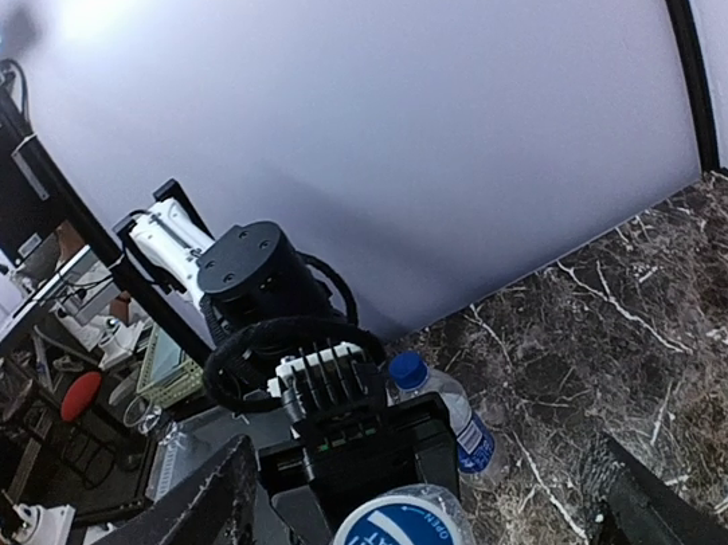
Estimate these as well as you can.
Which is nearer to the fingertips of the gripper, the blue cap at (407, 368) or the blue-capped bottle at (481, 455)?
the blue cap
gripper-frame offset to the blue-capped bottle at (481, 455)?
6.5 cm right / 31.0 cm down / 22.8 cm forward
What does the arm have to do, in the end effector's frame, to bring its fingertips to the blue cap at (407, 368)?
1.0 cm left / 18.4 cm down / 22.9 cm forward
